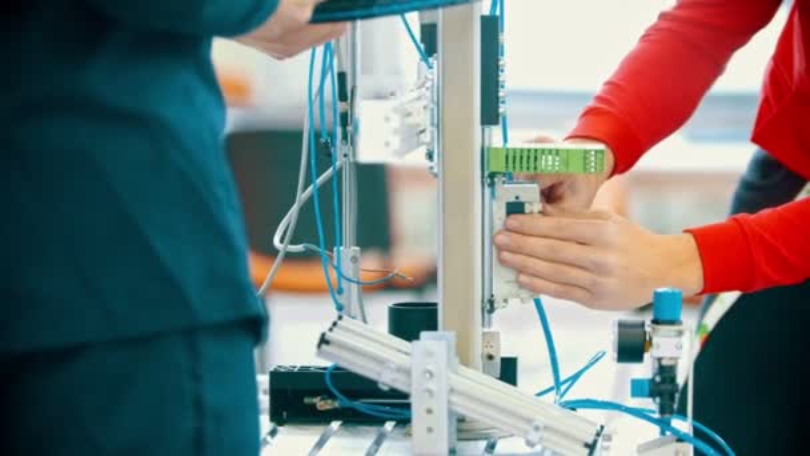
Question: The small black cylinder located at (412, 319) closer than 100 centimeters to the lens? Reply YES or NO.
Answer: NO

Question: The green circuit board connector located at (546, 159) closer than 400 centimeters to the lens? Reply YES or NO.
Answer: YES

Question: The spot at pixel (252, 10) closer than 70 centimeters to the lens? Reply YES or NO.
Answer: NO

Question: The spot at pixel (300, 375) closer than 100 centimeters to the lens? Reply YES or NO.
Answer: NO

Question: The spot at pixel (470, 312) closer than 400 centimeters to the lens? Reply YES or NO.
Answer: YES

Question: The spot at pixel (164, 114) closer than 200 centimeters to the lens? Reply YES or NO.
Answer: YES

